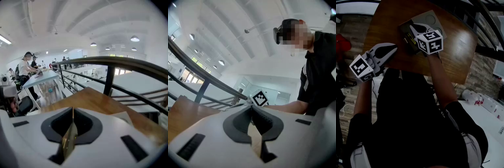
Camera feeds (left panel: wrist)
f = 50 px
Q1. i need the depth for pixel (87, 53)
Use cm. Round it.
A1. 512 cm

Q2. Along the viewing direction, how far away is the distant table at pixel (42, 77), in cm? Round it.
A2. 96 cm

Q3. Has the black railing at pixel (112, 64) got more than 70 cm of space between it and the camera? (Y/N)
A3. N

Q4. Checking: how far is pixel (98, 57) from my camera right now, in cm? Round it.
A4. 42 cm

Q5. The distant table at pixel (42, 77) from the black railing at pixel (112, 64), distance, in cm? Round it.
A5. 138 cm

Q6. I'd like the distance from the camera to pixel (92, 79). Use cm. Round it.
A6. 60 cm

